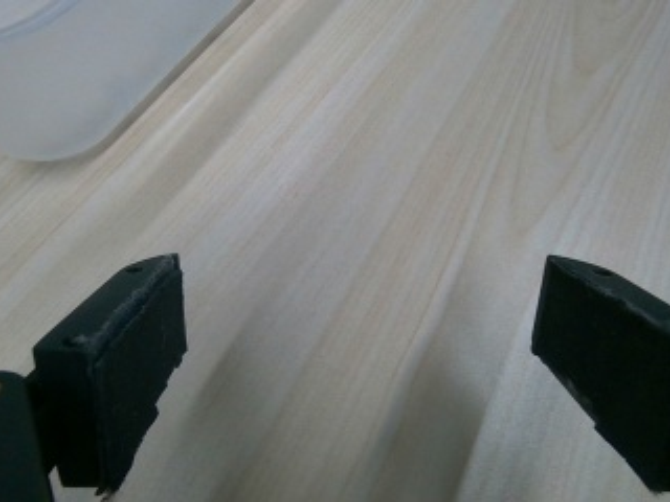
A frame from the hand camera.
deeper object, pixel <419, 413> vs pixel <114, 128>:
pixel <114, 128>
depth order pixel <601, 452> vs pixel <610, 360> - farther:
pixel <601, 452>
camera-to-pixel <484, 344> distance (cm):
12.7
